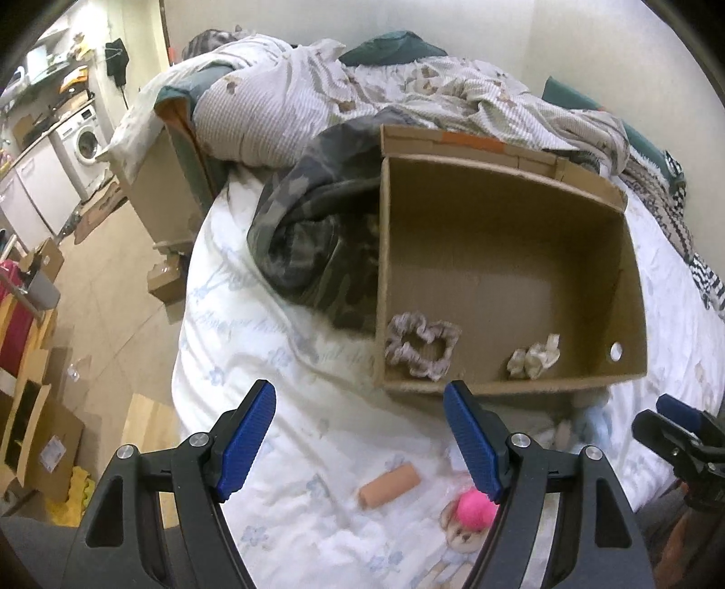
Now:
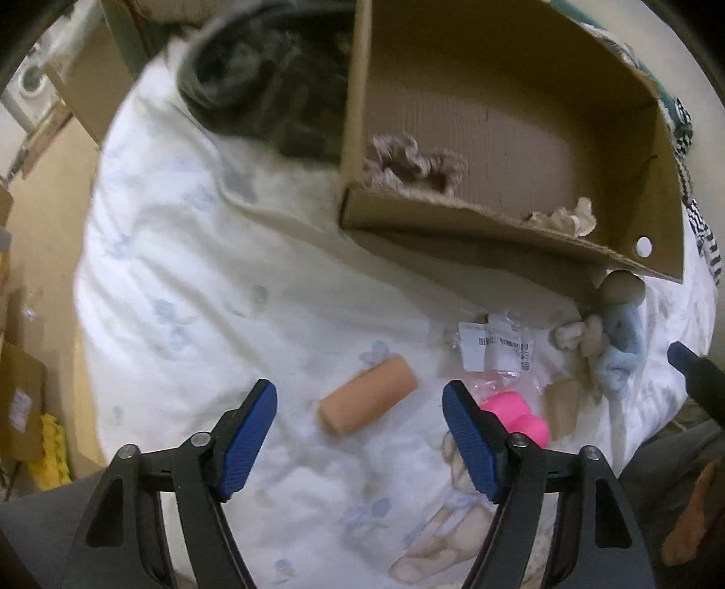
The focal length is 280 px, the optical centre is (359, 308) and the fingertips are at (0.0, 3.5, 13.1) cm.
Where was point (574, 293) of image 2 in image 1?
[546, 406]
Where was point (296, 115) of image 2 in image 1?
[342, 299]
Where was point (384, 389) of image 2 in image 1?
[400, 482]
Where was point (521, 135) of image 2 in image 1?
[507, 288]
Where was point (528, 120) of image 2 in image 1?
[515, 271]
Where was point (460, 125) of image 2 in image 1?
[458, 294]
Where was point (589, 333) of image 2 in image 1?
[559, 436]
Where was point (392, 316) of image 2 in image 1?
[406, 439]
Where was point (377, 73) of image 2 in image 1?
[397, 260]
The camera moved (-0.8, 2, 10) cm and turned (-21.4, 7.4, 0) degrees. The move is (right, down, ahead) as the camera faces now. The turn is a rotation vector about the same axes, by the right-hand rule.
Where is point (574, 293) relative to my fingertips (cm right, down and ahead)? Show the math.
Match in image 1: (546, 406)
Lens distortion: large, but it mostly cancels out here
With the camera's turn undone = (546, 406) rotated by (21.4, -7.4, 0) degrees = (489, 295)
Disparity in x = 489 − 574 = -85 px
Pixels from centre = 489 − 359 = 130 px
Depth = (focal length × move right − pixels from centre × move ahead) ÷ disparity = (280 × (-0.8) − 130 × 10) ÷ (-85) = (-224 − 1300) ÷ (-85) = -1524 ÷ (-85) = 17.9 cm
Right of the camera ≈ 17.6 cm
Down from the camera ≈ -1.2 cm
From the fingertips = (right, down, depth) − fingertips = (17.6, -1.2, 17.9) − (0.0, 3.5, 13.1) = (17.6, -4.7, 4.8) cm
Would closing now pinch that exact spot? no
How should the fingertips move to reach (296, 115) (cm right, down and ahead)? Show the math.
Match in image 1: (342, 299)
Lens distortion: too large to triangulate
Depth by eye ≈ 15.4 cm
Right of the camera ≈ -4.3 cm
Down from the camera ≈ -13.2 cm
From the fingertips = (right, down, depth) − fingertips = (-4.3, -13.2, 15.4) − (0.0, 3.5, 13.1) = (-4.3, -16.7, 2.3) cm
Would closing now pinch that exact spot? no
